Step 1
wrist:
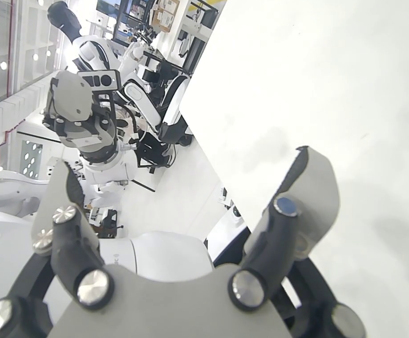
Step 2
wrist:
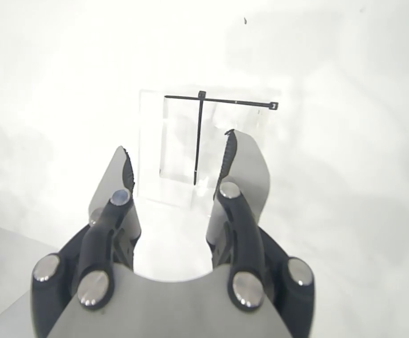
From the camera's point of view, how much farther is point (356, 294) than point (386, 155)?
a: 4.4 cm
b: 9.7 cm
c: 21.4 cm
a
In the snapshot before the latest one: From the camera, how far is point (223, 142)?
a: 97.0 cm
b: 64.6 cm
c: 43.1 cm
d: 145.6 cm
c
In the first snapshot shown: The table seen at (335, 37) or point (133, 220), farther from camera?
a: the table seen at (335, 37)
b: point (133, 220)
b
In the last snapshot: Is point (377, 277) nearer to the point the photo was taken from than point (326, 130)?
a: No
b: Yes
a
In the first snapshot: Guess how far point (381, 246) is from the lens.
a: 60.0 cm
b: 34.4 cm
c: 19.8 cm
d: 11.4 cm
c
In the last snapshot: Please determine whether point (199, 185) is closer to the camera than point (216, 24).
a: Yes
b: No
b
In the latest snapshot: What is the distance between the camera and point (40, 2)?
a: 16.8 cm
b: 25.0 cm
a
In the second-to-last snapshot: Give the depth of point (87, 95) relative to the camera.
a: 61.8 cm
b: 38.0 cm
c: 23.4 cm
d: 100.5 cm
c
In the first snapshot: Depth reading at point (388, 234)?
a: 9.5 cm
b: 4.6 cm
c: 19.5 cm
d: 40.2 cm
c
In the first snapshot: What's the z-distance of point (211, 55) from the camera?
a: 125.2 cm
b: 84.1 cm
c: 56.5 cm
c
